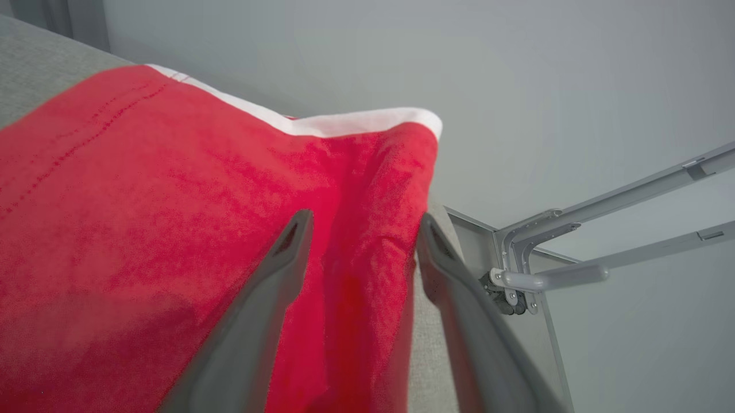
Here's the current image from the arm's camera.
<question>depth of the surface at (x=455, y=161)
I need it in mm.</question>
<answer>The surface at (x=455, y=161) sits about 553 mm away.</answer>
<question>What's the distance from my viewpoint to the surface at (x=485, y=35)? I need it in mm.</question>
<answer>The surface at (x=485, y=35) sits about 354 mm away.</answer>
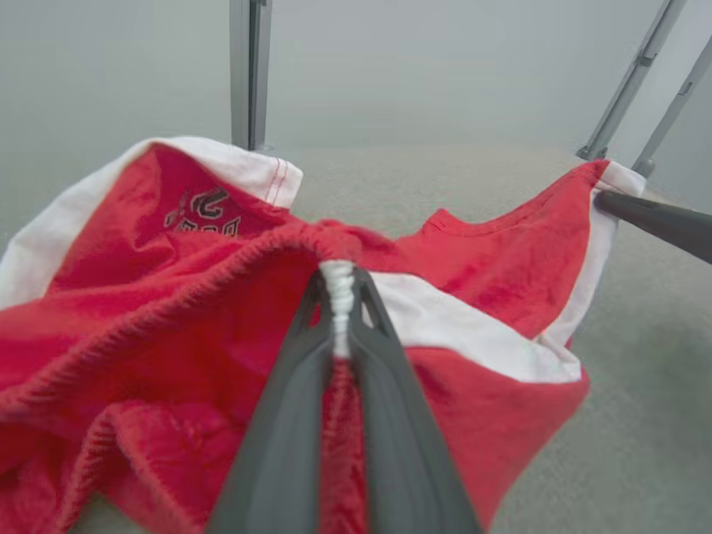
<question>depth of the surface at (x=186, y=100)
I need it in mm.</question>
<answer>The surface at (x=186, y=100) sits about 579 mm away.</answer>
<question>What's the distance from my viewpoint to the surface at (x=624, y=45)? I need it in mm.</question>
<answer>The surface at (x=624, y=45) sits about 909 mm away.</answer>
